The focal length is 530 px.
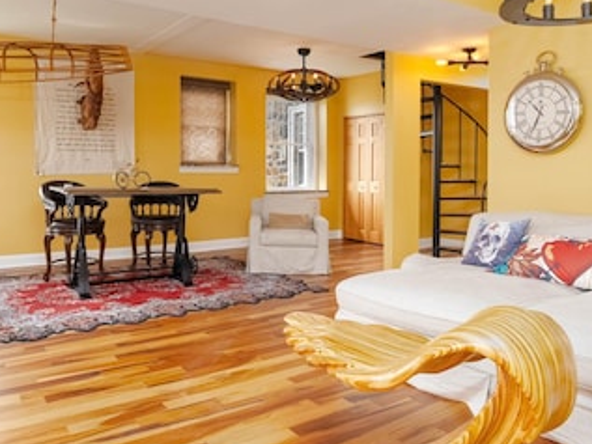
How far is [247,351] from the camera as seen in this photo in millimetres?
3226

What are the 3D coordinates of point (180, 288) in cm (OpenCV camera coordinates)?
(-104, 58, 478)

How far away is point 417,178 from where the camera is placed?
208 inches

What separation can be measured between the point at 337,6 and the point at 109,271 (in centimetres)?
345

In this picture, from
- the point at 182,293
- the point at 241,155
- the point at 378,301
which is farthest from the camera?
the point at 241,155

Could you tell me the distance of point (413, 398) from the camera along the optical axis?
2.60m

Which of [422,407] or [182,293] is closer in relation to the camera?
[422,407]

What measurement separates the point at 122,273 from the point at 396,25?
137 inches

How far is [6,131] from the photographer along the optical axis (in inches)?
223

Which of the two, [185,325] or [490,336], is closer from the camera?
[490,336]

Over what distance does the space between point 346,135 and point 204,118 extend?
7.73 ft

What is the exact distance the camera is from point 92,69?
12.2 feet

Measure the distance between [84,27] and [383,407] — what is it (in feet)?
15.3

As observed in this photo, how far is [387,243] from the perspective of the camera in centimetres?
516

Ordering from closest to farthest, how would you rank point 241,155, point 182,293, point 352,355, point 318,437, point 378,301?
1. point 352,355
2. point 318,437
3. point 378,301
4. point 182,293
5. point 241,155

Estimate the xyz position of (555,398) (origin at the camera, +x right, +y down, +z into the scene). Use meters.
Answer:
(0.69, 0.46, 1.42)

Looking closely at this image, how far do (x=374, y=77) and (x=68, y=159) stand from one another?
4339mm

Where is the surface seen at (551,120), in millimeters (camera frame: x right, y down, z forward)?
(1866, -753, 3781)

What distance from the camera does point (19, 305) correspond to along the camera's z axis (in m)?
4.16

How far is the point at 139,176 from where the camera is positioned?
648 centimetres

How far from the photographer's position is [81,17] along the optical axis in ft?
16.0

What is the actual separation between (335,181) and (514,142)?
4.26 metres

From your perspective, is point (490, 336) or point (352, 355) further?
point (352, 355)
